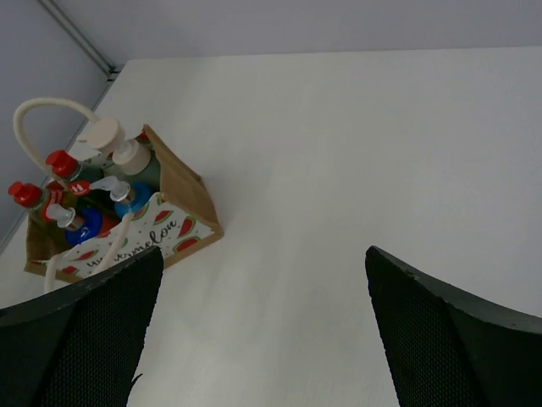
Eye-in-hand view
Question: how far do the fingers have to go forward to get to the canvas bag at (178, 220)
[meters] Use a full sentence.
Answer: Counting only the direction the gripper points, the canvas bag at (178, 220) is ahead of the jaw tips by 0.205 m.

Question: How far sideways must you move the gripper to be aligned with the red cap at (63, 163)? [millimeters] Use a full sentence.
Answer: The side offset from the fingertips to the red cap at (63, 163) works out to 263 mm left.

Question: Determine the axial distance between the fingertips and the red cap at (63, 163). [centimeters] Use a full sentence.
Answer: Projected onto the approach axis, the distance from the fingertips to the red cap at (63, 163) comes to 23.5 cm.

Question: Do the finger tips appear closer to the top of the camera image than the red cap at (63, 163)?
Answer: No.

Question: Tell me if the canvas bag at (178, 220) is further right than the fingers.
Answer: no

